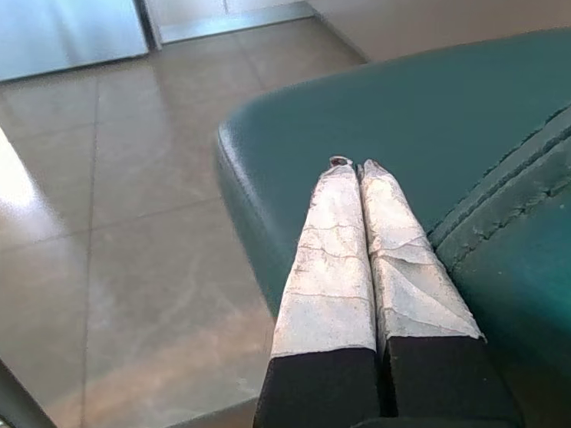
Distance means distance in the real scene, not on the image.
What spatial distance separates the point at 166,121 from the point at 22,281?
2.465 ft

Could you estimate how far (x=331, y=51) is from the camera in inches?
82.36

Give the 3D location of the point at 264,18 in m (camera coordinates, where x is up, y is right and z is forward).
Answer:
(0.933, -0.095, 2.364)

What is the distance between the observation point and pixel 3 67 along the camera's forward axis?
6.930 feet

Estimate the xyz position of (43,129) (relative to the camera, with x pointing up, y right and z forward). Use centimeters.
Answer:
(29.6, -83.7, 177.5)

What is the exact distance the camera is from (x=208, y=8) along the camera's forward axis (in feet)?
7.36

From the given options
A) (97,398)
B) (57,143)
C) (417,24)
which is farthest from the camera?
(57,143)

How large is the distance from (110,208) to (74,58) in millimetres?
1095

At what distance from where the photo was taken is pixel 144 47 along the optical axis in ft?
7.27

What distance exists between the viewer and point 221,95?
6.106 feet

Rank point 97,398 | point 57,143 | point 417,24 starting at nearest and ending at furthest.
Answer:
point 97,398 < point 417,24 < point 57,143

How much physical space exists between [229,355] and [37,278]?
533 millimetres

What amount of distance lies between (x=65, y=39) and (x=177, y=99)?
63.7 centimetres

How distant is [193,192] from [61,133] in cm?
64.9

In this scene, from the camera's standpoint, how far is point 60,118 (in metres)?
1.83

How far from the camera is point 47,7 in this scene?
2.02 metres

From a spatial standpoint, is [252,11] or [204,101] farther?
[252,11]

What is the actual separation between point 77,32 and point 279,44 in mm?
841

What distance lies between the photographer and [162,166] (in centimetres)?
152.6

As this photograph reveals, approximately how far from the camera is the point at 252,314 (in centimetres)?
105.1

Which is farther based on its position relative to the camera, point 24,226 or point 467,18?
point 24,226

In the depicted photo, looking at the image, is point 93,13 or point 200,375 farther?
point 93,13

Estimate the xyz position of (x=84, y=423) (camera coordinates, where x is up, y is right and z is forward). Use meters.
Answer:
(-0.369, -0.352, 0.902)
